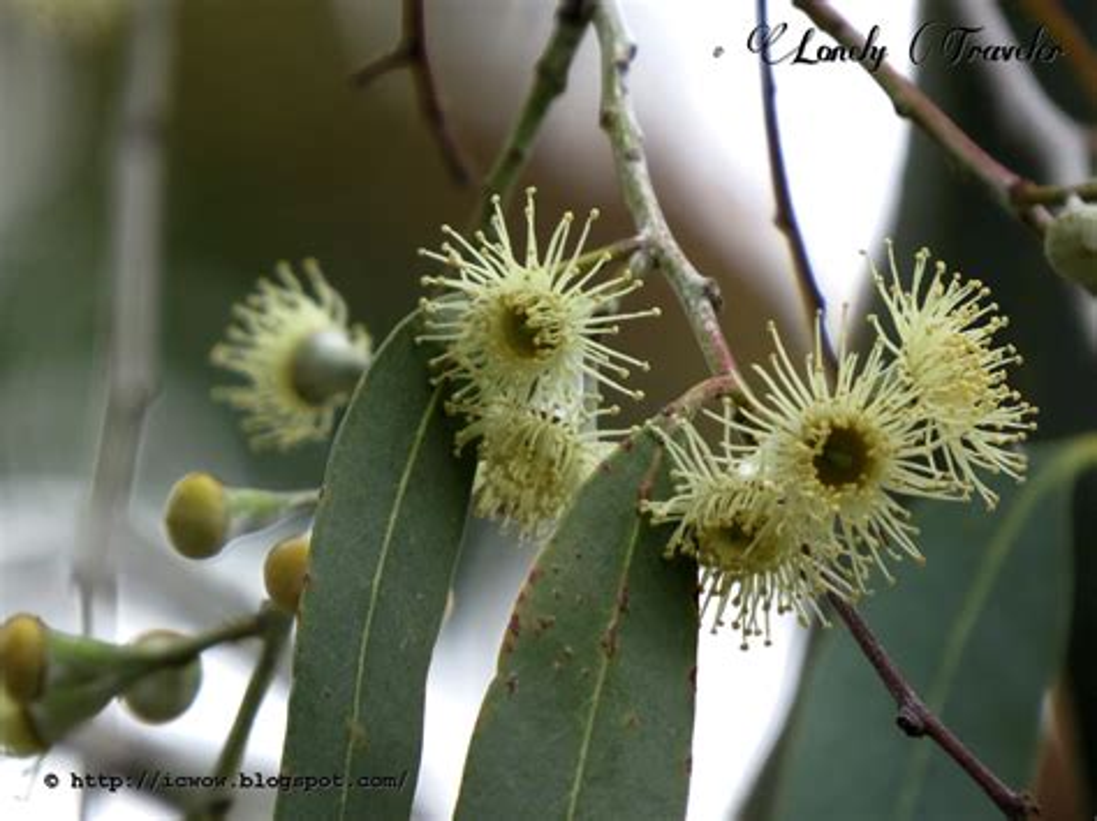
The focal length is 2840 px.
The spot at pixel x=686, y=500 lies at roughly 0.173 m from the camera.
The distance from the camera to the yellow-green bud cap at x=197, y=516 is 0.200 m.
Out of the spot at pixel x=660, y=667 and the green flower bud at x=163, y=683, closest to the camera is the spot at pixel x=660, y=667.
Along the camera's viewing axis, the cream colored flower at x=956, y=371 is 0.177 m out.
